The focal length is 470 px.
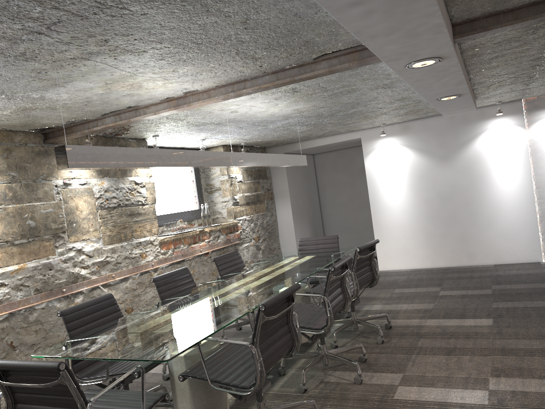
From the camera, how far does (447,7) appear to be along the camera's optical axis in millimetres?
2286

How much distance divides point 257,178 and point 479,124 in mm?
3253

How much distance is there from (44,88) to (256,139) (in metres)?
3.97

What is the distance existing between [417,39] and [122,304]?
3.55m

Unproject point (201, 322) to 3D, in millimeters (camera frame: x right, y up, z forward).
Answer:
(-396, -666, 2653)

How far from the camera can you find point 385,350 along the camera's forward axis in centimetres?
381

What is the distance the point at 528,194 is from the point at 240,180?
389 centimetres

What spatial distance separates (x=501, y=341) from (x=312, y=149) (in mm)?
4825

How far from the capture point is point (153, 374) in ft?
13.2

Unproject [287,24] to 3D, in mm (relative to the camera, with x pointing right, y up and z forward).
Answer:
(71, 846, 2216)

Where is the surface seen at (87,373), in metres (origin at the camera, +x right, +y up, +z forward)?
(-1.15, -1.05, 2.93)

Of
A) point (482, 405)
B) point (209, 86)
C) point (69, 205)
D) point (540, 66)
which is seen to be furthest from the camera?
point (69, 205)

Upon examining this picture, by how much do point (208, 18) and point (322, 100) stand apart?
2.41 metres

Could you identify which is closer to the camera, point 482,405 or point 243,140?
point 482,405

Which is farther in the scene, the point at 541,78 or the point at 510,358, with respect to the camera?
the point at 541,78

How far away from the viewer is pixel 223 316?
9.00 feet

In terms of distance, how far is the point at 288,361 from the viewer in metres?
3.85

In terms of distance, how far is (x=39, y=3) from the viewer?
1.67 metres

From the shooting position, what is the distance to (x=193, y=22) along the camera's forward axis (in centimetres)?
203

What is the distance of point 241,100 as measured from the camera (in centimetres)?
378

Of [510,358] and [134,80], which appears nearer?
[134,80]

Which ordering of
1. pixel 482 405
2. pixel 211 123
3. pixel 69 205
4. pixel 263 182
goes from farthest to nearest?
pixel 263 182 → pixel 211 123 → pixel 69 205 → pixel 482 405

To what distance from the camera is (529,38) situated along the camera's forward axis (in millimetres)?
3083
